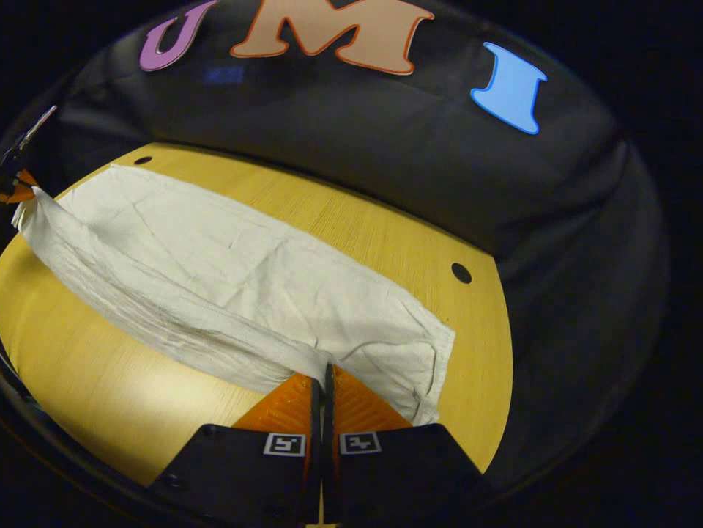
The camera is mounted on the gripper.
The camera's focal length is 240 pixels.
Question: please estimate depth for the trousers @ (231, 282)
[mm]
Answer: About 269 millimetres.

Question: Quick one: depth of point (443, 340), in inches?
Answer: Point (443, 340) sits about 12.4 inches away.

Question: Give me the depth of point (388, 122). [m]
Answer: Point (388, 122) sits about 0.361 metres away.

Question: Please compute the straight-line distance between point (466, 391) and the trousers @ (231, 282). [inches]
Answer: The distance is about 15.2 inches.

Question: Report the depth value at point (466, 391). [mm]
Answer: 278 millimetres.

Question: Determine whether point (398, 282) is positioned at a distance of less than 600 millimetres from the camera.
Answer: Yes

